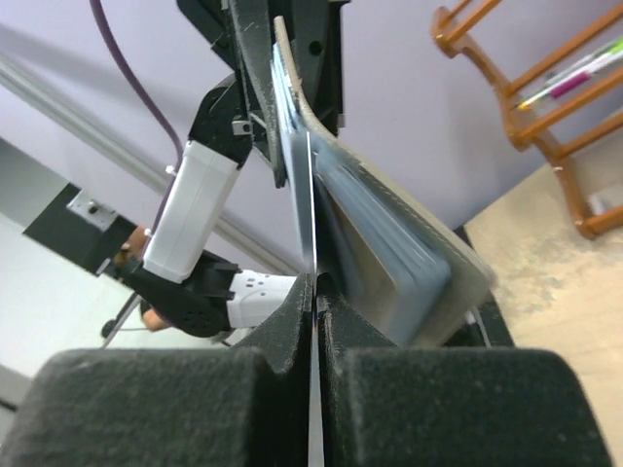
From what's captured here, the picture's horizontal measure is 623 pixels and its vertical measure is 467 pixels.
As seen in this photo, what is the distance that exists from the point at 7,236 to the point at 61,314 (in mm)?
650

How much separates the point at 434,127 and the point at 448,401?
68.1cm

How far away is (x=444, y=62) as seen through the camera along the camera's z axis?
59.2 cm

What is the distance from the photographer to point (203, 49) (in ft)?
1.976

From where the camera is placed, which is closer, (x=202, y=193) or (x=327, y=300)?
(x=327, y=300)

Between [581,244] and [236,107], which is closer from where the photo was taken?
[236,107]

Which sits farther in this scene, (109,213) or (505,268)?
(109,213)

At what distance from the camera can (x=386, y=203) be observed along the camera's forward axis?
13.1 cm

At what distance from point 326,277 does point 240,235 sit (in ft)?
2.182

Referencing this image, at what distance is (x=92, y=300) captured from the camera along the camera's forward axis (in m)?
2.654

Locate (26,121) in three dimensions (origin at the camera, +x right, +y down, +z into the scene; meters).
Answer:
(-0.687, -0.278, 0.891)

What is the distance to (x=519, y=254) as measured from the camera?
21.90 inches

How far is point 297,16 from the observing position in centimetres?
21.9

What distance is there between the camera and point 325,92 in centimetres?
24.9

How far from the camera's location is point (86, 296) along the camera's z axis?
8.663 ft

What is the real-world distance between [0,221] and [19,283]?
0.492 metres

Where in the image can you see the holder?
[428,248]

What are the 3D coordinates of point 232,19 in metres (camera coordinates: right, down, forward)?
(-0.053, -0.135, 0.233)
